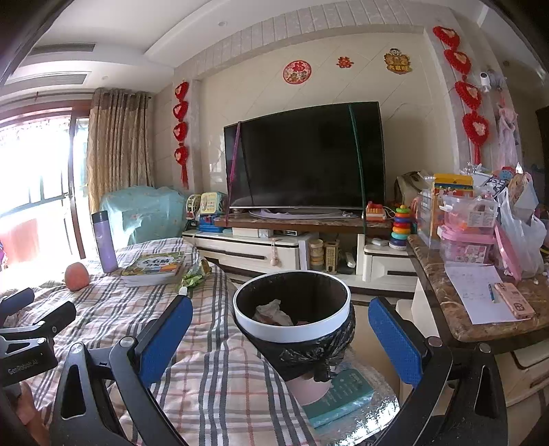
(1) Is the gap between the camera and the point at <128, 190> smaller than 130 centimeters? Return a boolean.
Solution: False
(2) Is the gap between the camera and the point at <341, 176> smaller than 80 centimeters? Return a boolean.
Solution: False
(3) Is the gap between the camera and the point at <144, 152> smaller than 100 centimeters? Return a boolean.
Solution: False
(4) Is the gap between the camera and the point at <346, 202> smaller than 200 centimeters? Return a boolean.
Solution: True
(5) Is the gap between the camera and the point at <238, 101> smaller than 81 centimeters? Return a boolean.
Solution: False
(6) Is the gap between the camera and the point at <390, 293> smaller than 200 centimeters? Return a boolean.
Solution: True
